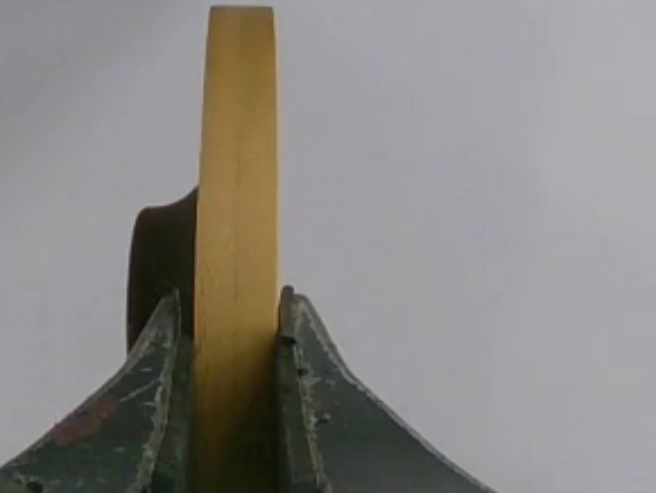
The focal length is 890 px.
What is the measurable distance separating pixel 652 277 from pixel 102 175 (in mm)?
413

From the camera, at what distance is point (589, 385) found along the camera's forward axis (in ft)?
2.08

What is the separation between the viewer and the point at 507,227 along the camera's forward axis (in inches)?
25.16

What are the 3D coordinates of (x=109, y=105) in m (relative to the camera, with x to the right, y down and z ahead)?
(-0.175, -0.113, 0.695)

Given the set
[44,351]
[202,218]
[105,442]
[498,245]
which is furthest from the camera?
[44,351]

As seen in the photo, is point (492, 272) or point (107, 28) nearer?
point (492, 272)

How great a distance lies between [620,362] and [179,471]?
58.6 cm

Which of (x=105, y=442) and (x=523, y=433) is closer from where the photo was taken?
(x=105, y=442)

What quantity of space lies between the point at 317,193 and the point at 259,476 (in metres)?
0.55

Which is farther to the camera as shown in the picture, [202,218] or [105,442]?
[202,218]

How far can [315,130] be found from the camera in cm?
67.3

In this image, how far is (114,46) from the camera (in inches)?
27.41

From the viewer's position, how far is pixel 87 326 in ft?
2.26

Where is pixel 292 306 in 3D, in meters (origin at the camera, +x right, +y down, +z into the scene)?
(-0.006, 0.009, 0.135)

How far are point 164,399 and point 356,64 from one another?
595 millimetres

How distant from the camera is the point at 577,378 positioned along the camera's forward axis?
0.63m

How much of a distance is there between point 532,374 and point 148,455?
58.2 centimetres

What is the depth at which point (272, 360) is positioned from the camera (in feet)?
0.41

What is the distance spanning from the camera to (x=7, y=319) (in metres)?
0.69

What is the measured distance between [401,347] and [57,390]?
0.27 m

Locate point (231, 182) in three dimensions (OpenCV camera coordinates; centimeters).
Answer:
(-1.4, -1.0, 12.9)

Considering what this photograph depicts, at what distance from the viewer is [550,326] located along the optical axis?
2.078 ft

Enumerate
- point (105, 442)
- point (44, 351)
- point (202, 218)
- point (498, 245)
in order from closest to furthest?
1. point (105, 442)
2. point (202, 218)
3. point (498, 245)
4. point (44, 351)
